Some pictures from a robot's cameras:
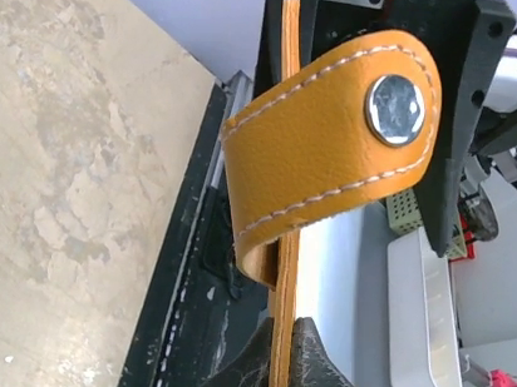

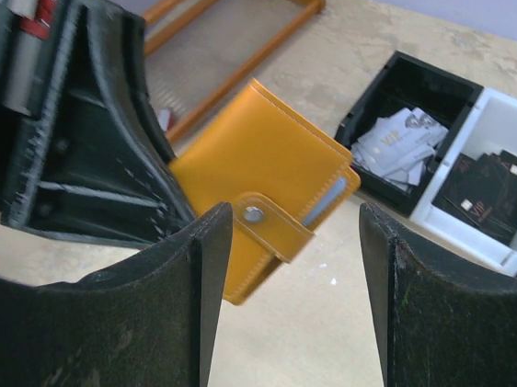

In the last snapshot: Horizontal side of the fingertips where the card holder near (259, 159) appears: left
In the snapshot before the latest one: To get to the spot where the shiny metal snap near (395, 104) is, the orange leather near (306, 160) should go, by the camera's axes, 0.6 in to the right, 0.4 in up and 0.1 in back.
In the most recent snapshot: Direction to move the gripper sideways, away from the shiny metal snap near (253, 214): right.
